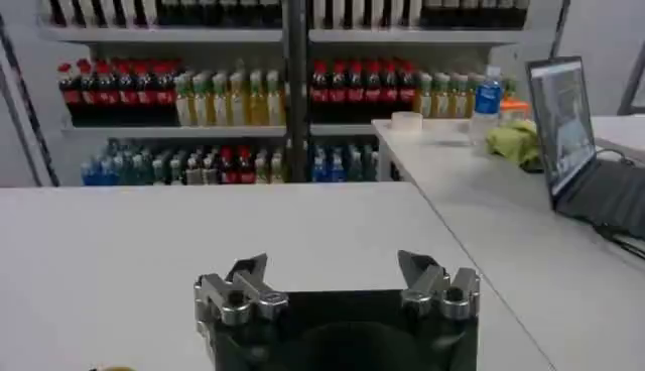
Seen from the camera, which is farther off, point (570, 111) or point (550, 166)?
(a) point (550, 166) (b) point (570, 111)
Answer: b
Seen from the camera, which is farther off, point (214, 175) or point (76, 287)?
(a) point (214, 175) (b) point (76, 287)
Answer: a
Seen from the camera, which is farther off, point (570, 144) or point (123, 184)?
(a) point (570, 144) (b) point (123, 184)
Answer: b
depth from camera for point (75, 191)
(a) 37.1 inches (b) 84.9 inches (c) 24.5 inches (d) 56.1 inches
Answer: c
